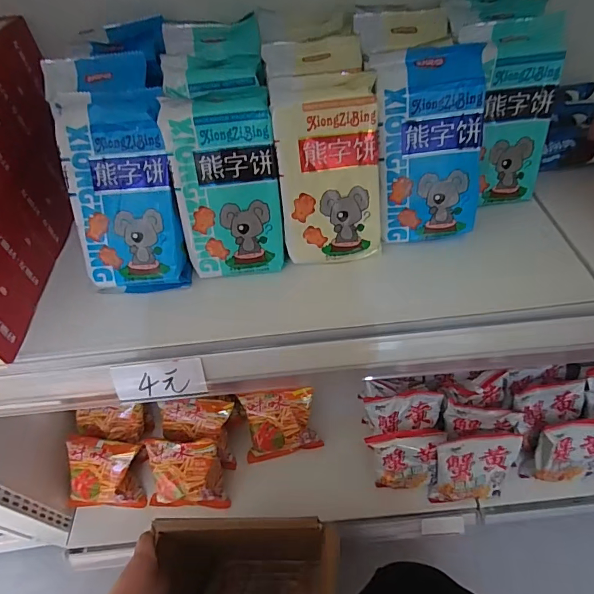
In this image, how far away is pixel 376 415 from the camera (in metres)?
0.72

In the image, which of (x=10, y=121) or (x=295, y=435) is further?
(x=295, y=435)

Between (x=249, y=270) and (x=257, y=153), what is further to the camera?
(x=249, y=270)

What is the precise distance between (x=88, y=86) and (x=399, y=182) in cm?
28.9

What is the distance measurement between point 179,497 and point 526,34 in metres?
0.79

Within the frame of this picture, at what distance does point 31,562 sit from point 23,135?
2.641ft

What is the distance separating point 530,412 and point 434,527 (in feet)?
0.85

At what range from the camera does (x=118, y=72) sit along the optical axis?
1.191 feet

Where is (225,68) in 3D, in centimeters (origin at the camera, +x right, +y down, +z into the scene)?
(-6.4, -20.3, 37.0)

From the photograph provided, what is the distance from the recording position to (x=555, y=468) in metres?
0.70

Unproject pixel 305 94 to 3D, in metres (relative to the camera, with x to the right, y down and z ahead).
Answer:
(0.007, -0.161, 0.331)

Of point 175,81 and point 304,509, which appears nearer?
point 175,81

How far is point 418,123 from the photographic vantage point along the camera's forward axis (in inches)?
13.59

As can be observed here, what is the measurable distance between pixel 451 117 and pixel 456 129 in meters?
0.01

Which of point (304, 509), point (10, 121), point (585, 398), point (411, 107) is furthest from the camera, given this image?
point (304, 509)

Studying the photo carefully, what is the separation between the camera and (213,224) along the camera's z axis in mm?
366

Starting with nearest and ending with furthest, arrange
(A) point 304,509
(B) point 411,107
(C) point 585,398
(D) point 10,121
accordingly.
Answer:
(B) point 411,107 < (D) point 10,121 < (C) point 585,398 < (A) point 304,509

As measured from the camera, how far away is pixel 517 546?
79.8cm

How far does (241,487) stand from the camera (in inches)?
37.09

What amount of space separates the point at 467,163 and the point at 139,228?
28.8cm

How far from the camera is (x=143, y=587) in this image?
18.04 inches

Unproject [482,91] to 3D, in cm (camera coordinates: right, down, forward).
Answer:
(14.6, -16.2, 32.9)

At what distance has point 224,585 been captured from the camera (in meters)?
0.67
